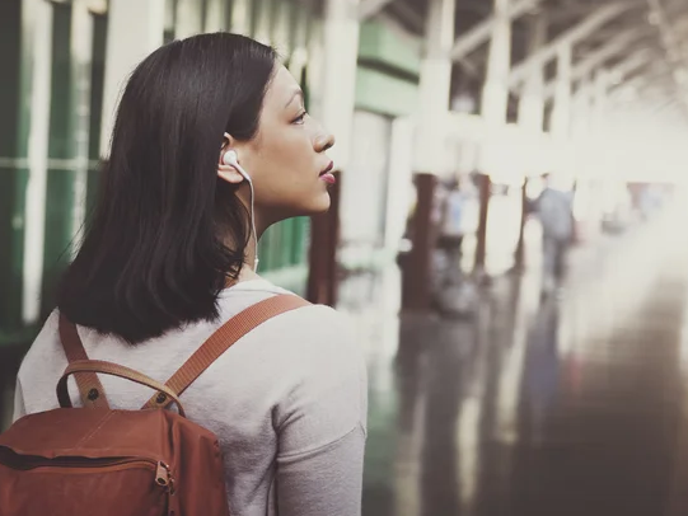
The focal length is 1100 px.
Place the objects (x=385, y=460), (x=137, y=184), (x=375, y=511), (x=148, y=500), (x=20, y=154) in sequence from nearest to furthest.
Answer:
(x=148, y=500), (x=137, y=184), (x=375, y=511), (x=385, y=460), (x=20, y=154)

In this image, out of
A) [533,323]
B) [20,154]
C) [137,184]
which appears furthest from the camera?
[533,323]

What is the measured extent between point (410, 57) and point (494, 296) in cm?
489

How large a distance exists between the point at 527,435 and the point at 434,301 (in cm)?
563

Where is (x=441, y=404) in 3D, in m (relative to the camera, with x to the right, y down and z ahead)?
(0.59, 0.89, 6.65)

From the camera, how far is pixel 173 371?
1229mm

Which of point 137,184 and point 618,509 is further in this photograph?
point 618,509

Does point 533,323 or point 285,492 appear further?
point 533,323

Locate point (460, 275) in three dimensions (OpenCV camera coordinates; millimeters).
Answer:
(1235, 181, 11603)

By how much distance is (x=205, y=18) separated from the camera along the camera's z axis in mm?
10131

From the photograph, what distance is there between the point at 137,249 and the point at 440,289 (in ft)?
33.3

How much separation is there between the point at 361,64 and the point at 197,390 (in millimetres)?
14029

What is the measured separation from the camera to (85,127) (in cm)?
893

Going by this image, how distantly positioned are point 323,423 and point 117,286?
0.29m

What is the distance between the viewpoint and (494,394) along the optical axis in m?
7.02

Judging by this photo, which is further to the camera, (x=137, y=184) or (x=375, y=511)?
(x=375, y=511)

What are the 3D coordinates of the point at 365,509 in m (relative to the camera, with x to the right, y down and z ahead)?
(0.09, 1.00, 4.40)

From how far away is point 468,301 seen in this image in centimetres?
1142

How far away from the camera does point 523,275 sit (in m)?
17.1

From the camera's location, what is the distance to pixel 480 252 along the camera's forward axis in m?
15.3

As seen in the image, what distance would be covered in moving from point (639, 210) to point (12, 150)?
118 feet

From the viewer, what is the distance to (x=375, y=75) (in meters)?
15.3

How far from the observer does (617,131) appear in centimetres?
4712
